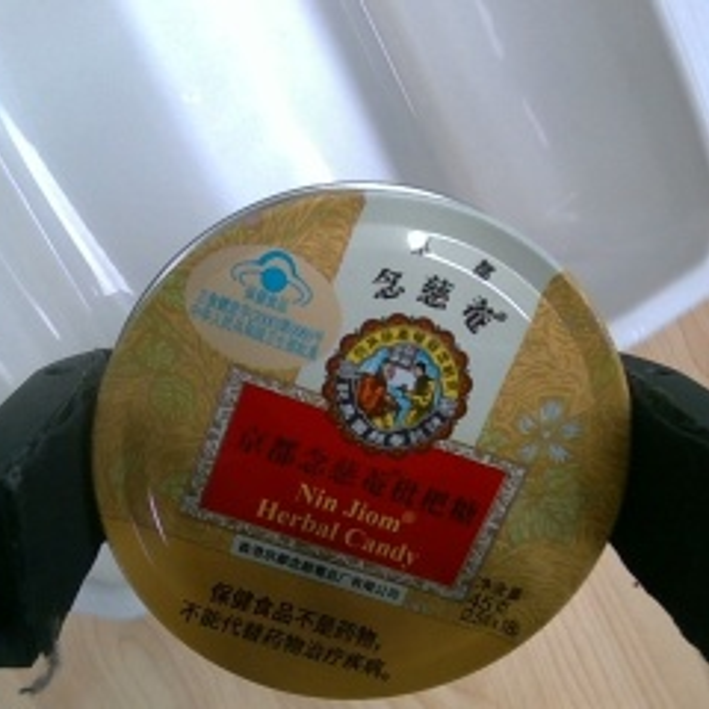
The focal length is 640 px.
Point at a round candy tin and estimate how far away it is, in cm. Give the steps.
Location: (361, 429)
Edges: (96, 441), (627, 441)
Apparent span = 627 - 96 = 531 px
Physical span ≈ 6.8 cm
Distance from the camera = focal length × physical span / apparent span = 640 × 6.8 / 531 = 8.2 cm
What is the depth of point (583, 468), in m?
0.083
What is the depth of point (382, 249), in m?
0.075
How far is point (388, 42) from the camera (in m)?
0.245
